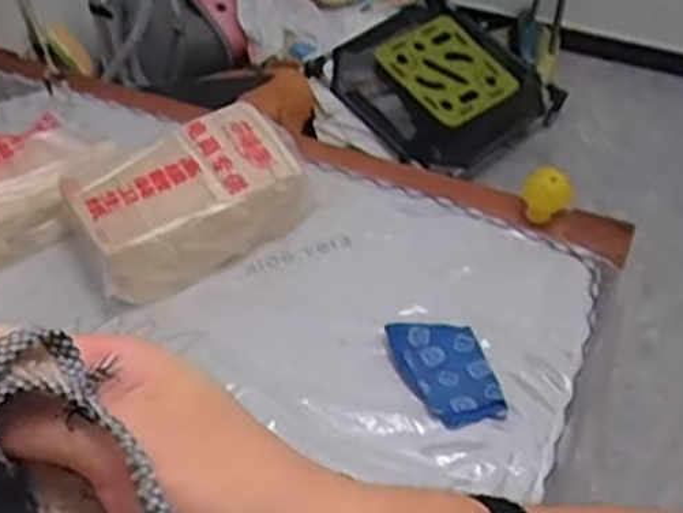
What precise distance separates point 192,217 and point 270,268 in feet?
0.617

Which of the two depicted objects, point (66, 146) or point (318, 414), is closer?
point (318, 414)

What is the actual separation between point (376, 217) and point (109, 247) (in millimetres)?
478

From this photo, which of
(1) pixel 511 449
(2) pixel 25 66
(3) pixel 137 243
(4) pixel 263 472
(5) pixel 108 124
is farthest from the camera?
(2) pixel 25 66

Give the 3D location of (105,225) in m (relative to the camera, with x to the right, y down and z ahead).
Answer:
(-0.381, -0.050, 1.372)

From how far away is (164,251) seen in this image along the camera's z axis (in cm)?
136.6

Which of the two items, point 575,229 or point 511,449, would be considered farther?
point 575,229

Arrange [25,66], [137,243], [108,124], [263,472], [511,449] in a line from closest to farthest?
[263,472]
[511,449]
[137,243]
[108,124]
[25,66]

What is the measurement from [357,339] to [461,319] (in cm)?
18.6

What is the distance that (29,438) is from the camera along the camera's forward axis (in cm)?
25.6

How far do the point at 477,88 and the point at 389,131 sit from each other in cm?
31.3

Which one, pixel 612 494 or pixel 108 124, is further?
pixel 108 124

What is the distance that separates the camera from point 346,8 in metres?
2.620

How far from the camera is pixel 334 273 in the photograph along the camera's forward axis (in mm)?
1473

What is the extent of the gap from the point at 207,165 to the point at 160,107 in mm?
424

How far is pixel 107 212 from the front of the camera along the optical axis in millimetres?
1397

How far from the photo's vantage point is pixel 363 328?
1349 mm

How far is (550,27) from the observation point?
2766 millimetres

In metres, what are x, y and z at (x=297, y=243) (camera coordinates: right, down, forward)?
(-0.079, -0.023, 1.525)

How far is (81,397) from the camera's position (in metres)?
0.248

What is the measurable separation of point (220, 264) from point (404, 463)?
477 millimetres

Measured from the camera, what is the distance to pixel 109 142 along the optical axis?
179.5 cm

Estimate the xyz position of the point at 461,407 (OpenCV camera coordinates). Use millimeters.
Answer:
(180, 226, 1264)
